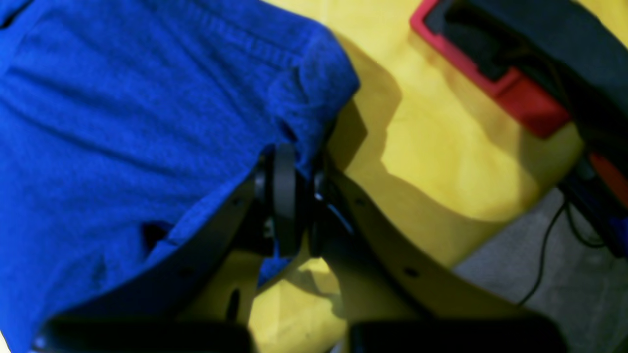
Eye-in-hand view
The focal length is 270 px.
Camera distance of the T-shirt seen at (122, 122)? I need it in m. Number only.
0.152
